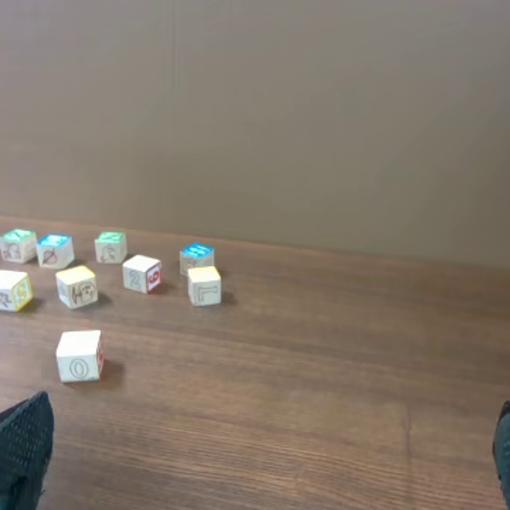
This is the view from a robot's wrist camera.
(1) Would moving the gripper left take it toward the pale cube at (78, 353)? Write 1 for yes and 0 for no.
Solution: 1
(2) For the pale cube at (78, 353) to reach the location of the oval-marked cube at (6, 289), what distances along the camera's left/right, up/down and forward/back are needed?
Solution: left 11 cm, up 4 cm, forward 9 cm
